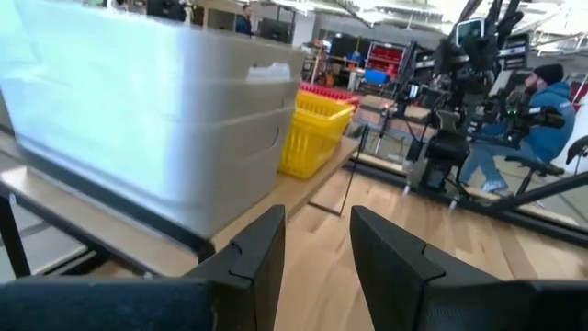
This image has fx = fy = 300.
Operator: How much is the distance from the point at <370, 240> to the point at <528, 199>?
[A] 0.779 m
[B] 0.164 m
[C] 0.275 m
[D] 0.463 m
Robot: [A] 0.779 m
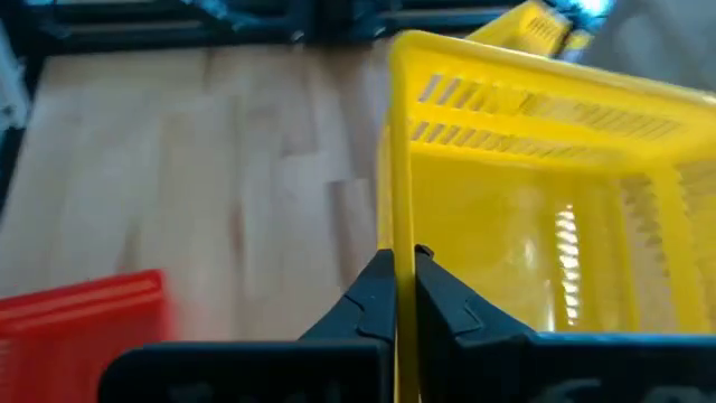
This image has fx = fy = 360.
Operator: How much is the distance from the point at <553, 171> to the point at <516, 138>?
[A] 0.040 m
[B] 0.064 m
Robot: [A] 0.040 m
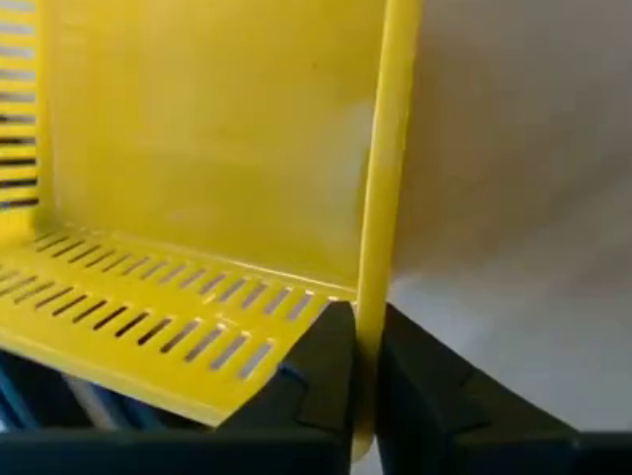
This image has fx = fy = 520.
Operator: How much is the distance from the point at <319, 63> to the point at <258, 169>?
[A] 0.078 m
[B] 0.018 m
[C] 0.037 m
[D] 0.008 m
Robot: [C] 0.037 m
